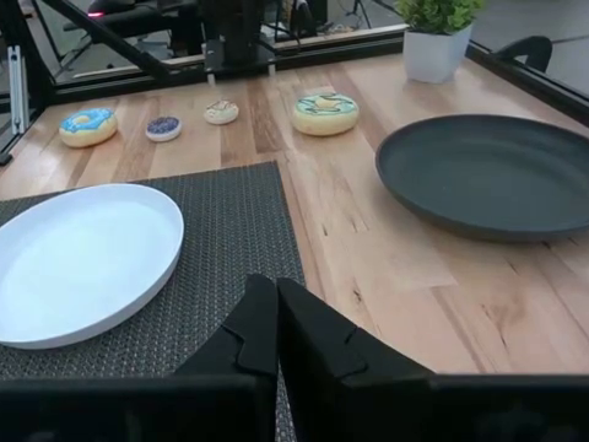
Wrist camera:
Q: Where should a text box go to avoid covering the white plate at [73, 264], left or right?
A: Right
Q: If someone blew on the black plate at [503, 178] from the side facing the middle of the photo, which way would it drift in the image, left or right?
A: Right
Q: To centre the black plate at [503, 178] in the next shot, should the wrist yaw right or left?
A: Right
